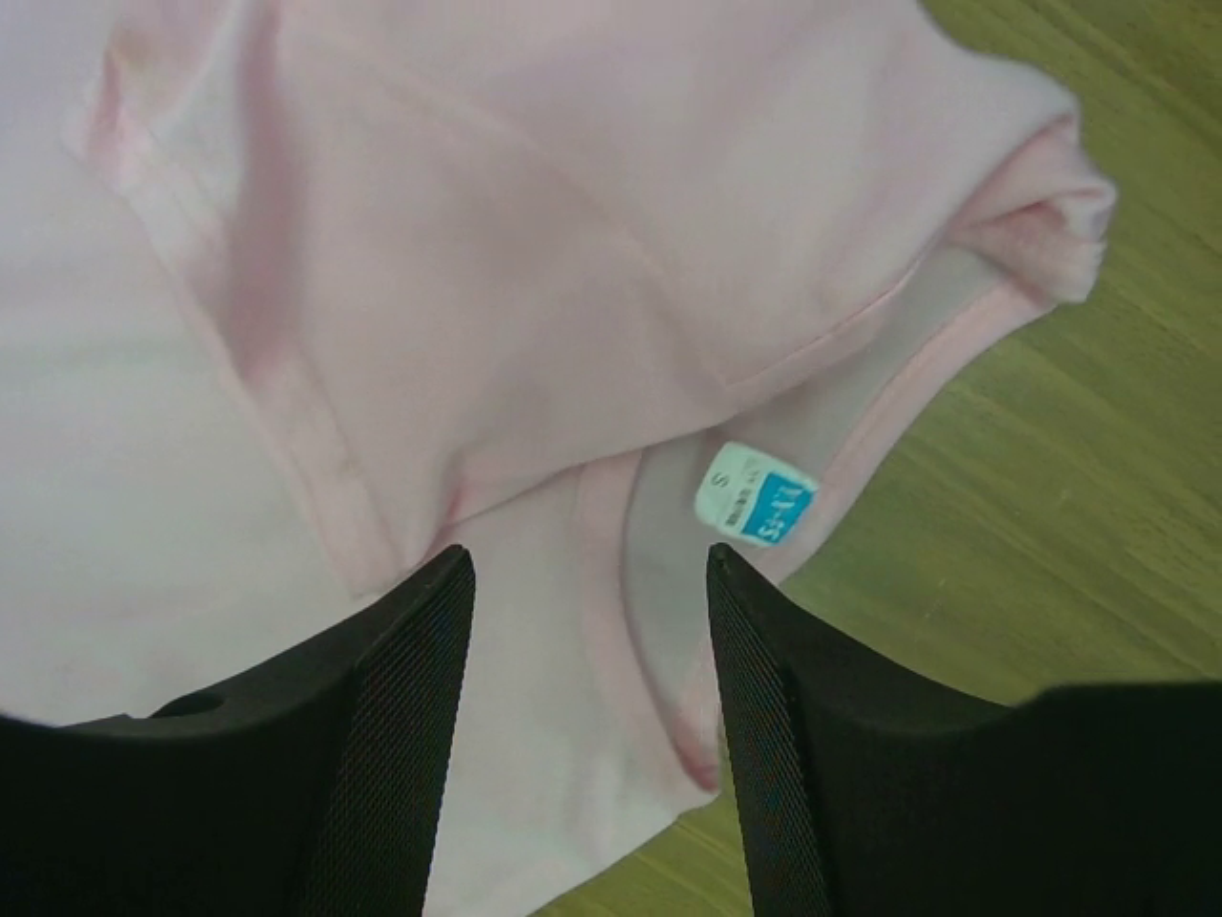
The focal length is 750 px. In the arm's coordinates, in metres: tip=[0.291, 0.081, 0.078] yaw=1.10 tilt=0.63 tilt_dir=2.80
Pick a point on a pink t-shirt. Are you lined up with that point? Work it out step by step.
Pink t-shirt: at (379, 281)
Spot straight below the gripper: (616, 475)
Offset right in the image ≈ -0.063 m
Offset up in the image ≈ 0.054 m
Image right, in the arm's axes = (cos(yaw), sin(yaw)) = (cos(1.10), sin(1.10)) = (0.454, 0.891)
Image up, in the arm's axes = (-sin(yaw), cos(yaw)) = (-0.891, 0.454)
Move = offset right × image right + offset up × image up = -0.063 × (0.454, 0.891) + 0.054 × (-0.891, 0.454) = (-0.077, -0.032) m
New position = tip + move = (0.291, 0.081) + (-0.077, -0.032) = (0.214, 0.049) m
Distance to move = √((-0.077)² + (-0.032)²) = 0.083 m
Lined up (within 0.02 m)? 0.083 ≥ 0.02, so no
